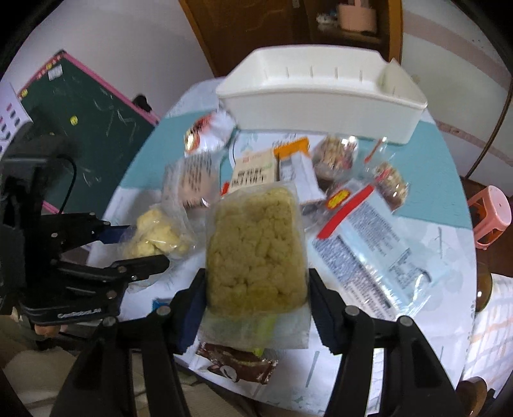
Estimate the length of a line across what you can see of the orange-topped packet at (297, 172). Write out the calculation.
True size ≈ 4.1 cm
Endpoints: (278, 178), (313, 168)
Size in the image = sqrt((313 - 278)^2 + (178 - 168)^2) = 36 px
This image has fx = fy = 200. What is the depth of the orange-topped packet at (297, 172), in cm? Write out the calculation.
Distance from the camera = focal length * true size / size in the image = 200 * 4.1 / 36 = 22.8 cm
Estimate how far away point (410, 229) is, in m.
0.18
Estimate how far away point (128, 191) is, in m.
0.34
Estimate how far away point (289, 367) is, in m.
0.16
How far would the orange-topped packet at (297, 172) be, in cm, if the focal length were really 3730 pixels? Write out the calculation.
Distance from the camera = focal length * true size / size in the image = 3730 * 4.1 / 36 = 424.8 cm
